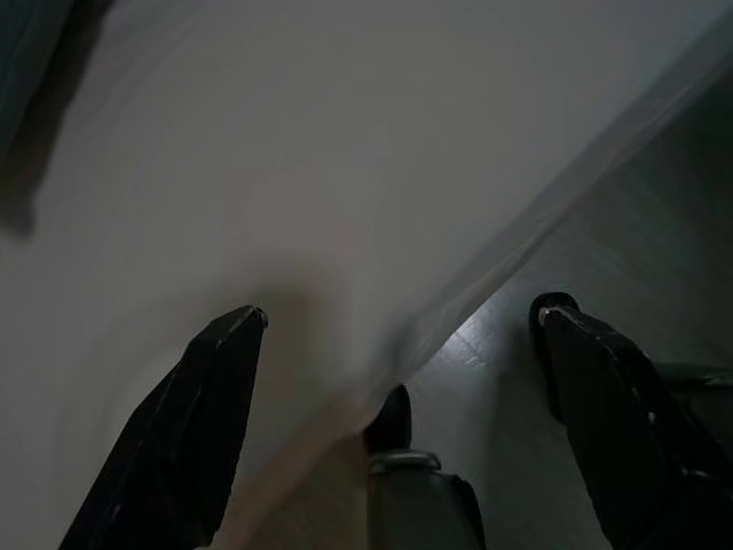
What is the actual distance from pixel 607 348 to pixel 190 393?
0.072 m

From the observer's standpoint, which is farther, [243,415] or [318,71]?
[318,71]

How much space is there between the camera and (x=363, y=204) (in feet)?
0.878

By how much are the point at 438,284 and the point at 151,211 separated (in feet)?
0.554

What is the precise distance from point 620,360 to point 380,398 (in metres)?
0.199

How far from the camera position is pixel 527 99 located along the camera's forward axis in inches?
11.10

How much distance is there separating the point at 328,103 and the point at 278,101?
0.098ft

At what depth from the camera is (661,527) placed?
6.8 centimetres

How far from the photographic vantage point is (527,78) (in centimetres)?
28.5

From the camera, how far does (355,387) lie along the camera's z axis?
254mm

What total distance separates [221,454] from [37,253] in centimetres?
24.7

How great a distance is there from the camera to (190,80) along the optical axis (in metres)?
0.287

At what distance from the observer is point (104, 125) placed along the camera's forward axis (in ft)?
0.919

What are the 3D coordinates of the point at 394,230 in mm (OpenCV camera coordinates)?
(14, -24, 265)

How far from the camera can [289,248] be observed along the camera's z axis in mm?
262

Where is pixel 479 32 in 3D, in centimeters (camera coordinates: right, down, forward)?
(6.8, -15.1, 29.1)

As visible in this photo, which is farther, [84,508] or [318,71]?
[318,71]

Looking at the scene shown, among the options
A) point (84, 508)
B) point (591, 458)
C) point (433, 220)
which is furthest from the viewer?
point (433, 220)

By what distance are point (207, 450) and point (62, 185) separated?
10.28 inches

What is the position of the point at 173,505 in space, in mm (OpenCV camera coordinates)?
(-29, 34, 69)

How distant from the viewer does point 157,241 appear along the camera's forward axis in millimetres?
263

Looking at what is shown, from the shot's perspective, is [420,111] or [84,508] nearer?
[84,508]

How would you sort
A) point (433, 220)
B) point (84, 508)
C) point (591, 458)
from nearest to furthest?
point (84, 508) < point (591, 458) < point (433, 220)
